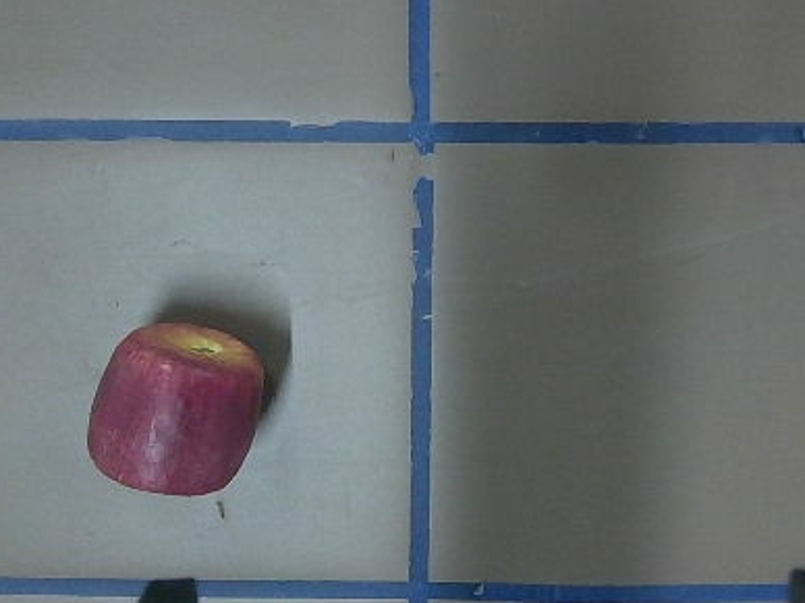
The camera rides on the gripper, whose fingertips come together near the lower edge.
The side of the gripper that the red apple at (173,421) is on is the left.
Counting only the direction the gripper points, the red apple at (173,421) is ahead of the jaw tips by 10 inches.
